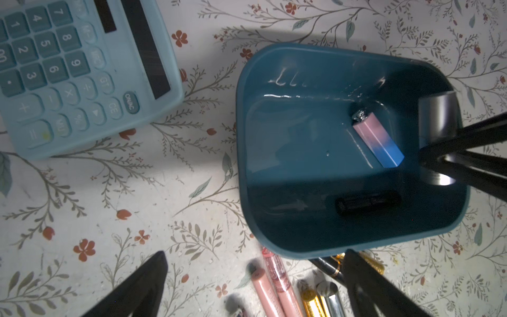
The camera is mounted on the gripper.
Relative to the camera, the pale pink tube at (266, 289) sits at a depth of 0.18 meters.
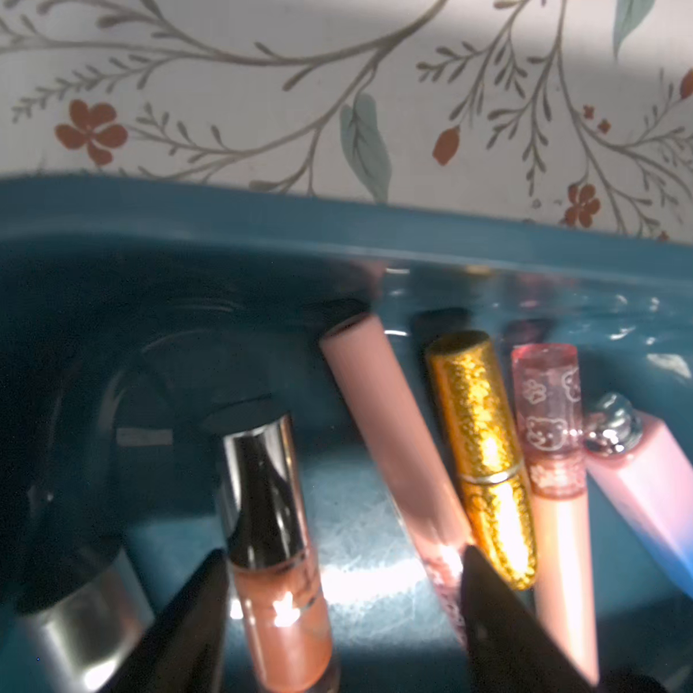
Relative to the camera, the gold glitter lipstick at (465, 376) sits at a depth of 0.10 meters.
